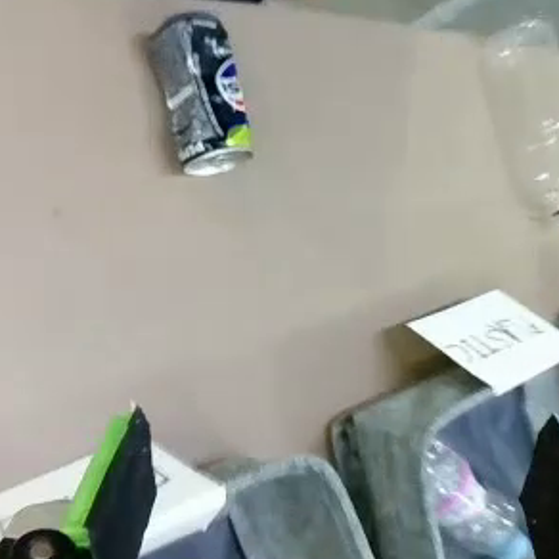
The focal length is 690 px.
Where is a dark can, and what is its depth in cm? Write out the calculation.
Pixel: (203, 92)
Endpoints: (164, 101), (241, 85)
Apparent size = √((241 - 164)² + (101 - 85)²) = 79 px
Physical size ≈ 5.7 cm
Depth = focal length · physical size / apparent size = 690 · 5.7 / 79 = 49.8 cm
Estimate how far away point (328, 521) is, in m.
0.42
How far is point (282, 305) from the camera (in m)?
0.52
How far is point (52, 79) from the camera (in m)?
0.45
